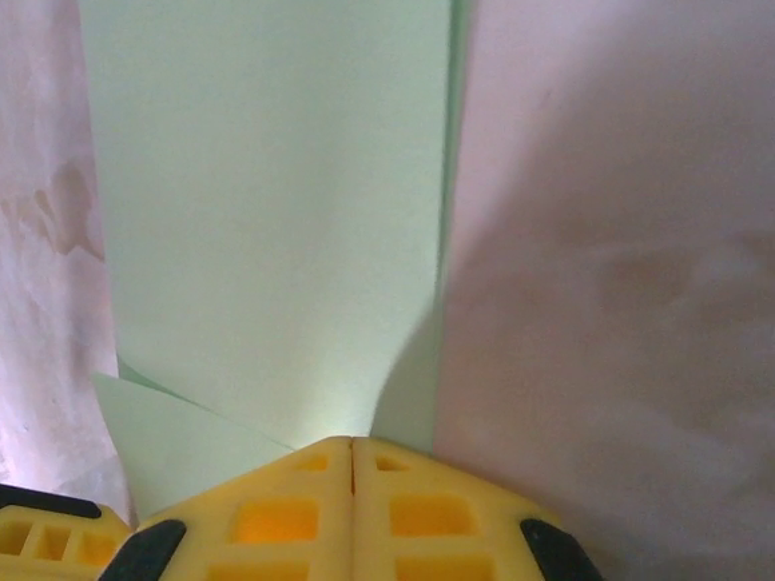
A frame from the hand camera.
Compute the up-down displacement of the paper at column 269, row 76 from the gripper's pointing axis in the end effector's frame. up by 63 millimeters
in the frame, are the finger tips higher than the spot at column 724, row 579 yes
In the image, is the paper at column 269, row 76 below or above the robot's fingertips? above
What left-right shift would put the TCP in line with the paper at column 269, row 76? left by 14 millimeters
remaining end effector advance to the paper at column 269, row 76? 26 millimeters
